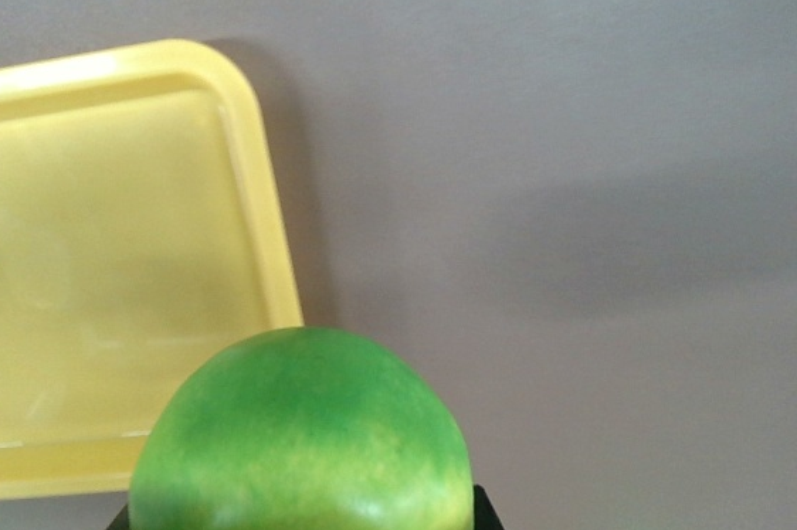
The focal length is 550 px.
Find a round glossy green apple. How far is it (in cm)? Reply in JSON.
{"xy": [301, 495], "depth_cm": 10.3}
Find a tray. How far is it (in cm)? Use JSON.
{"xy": [85, 226], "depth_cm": 31.1}
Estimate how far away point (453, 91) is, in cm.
27.5
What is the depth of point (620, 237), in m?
0.305
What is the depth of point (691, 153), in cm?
28.4
